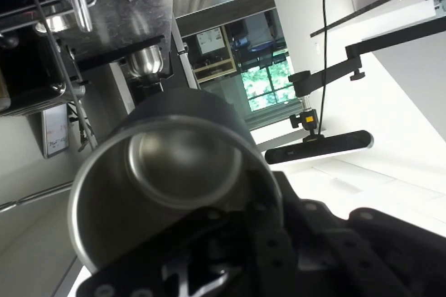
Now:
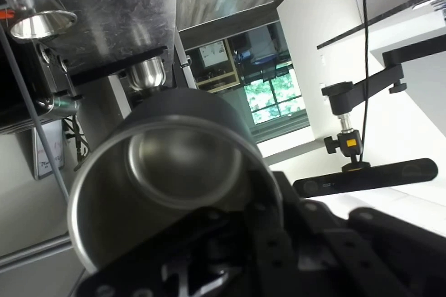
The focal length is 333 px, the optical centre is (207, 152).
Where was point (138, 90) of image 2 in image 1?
[137, 77]
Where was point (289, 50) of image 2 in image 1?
[285, 37]
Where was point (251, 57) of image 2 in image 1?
[248, 44]
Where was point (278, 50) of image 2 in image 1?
[275, 37]
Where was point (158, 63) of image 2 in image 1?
[156, 51]
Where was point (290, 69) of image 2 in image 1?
[287, 57]
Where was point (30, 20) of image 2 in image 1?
[51, 18]
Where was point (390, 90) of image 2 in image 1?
[351, 78]
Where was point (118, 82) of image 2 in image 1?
[118, 68]
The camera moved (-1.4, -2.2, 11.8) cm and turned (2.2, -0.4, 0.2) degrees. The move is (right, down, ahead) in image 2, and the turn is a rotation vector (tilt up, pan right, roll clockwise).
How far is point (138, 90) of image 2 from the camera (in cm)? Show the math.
In image 1: (137, 77)
Lens distortion: small
With the camera's turn undone = (137, 77) rotated by (-2.2, 0.4, -0.2) degrees = (140, 91)
Shift in x = 140 - 138 = 2 px, too small to triangulate
Depth by eye ≈ 148.9 cm
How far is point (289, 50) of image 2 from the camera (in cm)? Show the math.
In image 1: (285, 37)
Lens distortion: small
With the camera's turn undone = (285, 37) rotated by (-2.2, 0.4, -0.2) degrees = (286, 51)
Shift in x = 286 - 289 = -3 px, too small to triangulate
Depth by eye ≈ 476.5 cm
